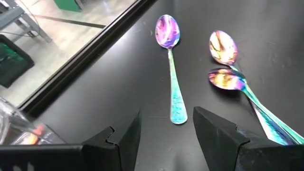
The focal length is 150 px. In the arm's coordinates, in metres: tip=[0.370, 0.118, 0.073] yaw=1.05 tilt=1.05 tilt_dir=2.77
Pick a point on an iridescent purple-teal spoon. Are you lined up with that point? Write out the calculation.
Iridescent purple-teal spoon: pixel (171, 71)
Spot straight below the gripper: (181, 147)
Offset right in the picture ≈ -0.001 m
Offset up in the picture ≈ 0.111 m
Picture right, in the arm's axes = (cos(yaw), sin(yaw)) = (cos(1.05), sin(1.05)) = (0.498, 0.867)
Picture up, in the arm's axes = (-sin(yaw), cos(yaw)) = (-0.867, 0.498)
Move = offset right × picture right + offset up × picture up = -0.001 × (0.498, 0.867) + 0.111 × (-0.867, 0.498) = (-0.097, 0.054) m
Target = tip + move = (0.370, 0.118) + (-0.097, 0.054) = (0.273, 0.172) m
Length of the move = √((-0.097)² + 0.054²) = 0.111 m
Lined up (within 0.02 m)? 0.111 ≥ 0.02, so no
